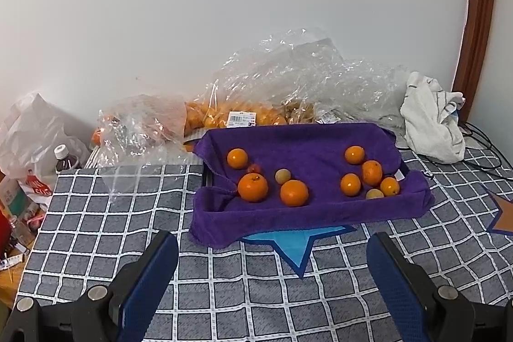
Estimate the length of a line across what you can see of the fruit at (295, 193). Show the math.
Actual span: about 4.1 cm
Edge pixels: (280, 193), (309, 193)
Span in the image = 309 - 280 = 29 px
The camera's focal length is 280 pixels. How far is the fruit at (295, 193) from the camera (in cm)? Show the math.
Distance from the camera = focal length * actual span / span in the image = 280 * 4.1 / 29 = 39.6 cm
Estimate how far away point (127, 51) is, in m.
0.531
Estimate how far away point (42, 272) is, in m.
0.270
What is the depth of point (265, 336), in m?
0.247
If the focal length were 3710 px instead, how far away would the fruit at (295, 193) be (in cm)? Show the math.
Distance from the camera = focal length * actual span / span in the image = 3710 * 4.1 / 29 = 524.5 cm
